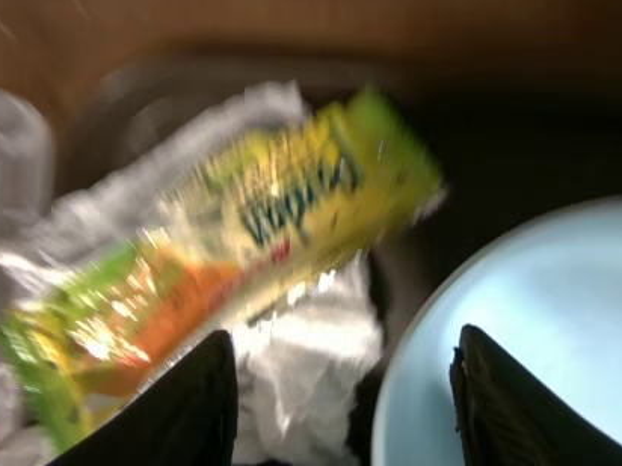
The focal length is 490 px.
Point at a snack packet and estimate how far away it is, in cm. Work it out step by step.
Position in the image: (296, 196)
Edge pixels: (21, 380), (403, 127)
Span in pixels = sqrt((403 - 21)^2 + (380 - 127)^2) = 458 px
Real span ≈ 13.2 cm
Depth = focal length * real span / span in pixels = 490 * 13.2 / 458 = 14.1 cm
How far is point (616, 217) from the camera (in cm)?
12.0
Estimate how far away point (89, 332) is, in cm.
13.5
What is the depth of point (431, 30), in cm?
16.6
